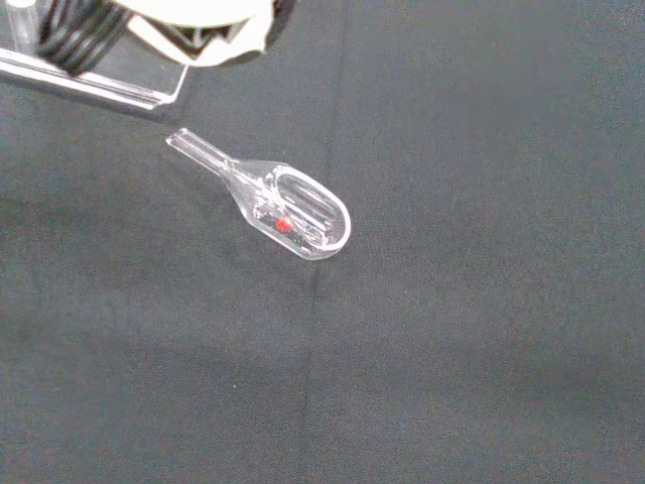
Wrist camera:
From the camera, how far is the little scoop seen at <287, 208>? Answer: 31.1 centimeters
Say how much deeper the spot at pixel <11, 61> sits than the spot at pixel <83, 258>. Answer: 5.3 centimeters
what depth is the spot at pixel <53, 336> at Answer: 25.8 centimeters
what depth is the spot at pixel <618, 49> at Answer: 51.3 centimeters
How far is the spot at pixel <14, 144> from where the picture was taken? Answer: 30.6 centimeters
